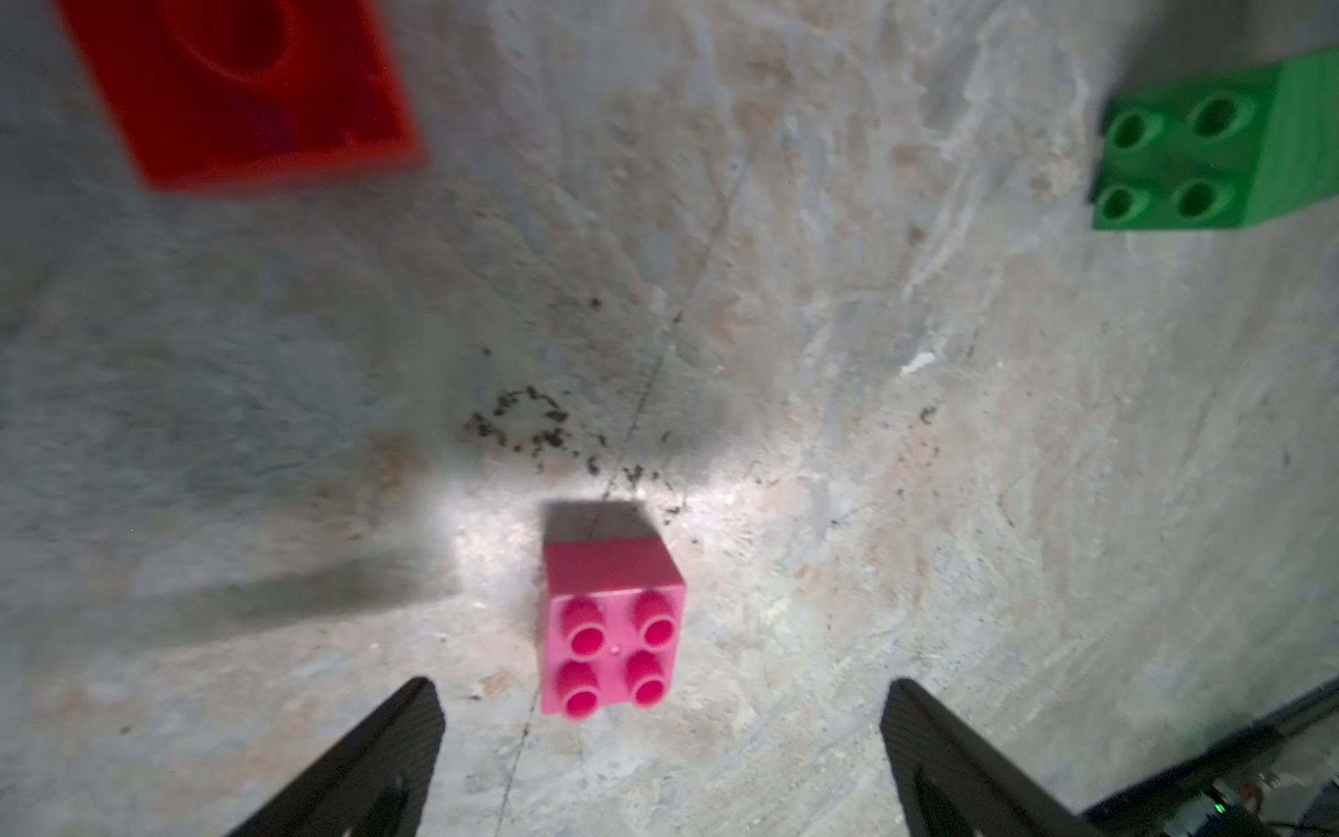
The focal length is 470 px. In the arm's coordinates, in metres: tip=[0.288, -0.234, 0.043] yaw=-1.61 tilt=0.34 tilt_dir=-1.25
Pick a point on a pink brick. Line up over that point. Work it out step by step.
Pink brick: pixel (614, 637)
Going straight down, the gripper lands at: (642, 641)
Error right in the picture ≈ -0.006 m
Error up in the picture ≈ 0.000 m
Picture right, in the arm's axes = (cos(yaw), sin(yaw)) = (cos(-1.61), sin(-1.61)) = (-0.039, -0.999)
Picture up, in the arm's axes = (-sin(yaw), cos(yaw)) = (0.999, -0.039)
Move = error right · picture right + error up · picture up = -0.006 · (-0.039, -0.999) + 0.000 · (0.999, -0.039) = (0.000, 0.006) m
Target = tip + move = (0.288, -0.234) + (0.000, 0.006) = (0.288, -0.228) m
Length of the move = √(0.000² + 0.006²) = 0.006 m
Lined up already (within 0.02 m)? 0.006 < 0.02, so yes
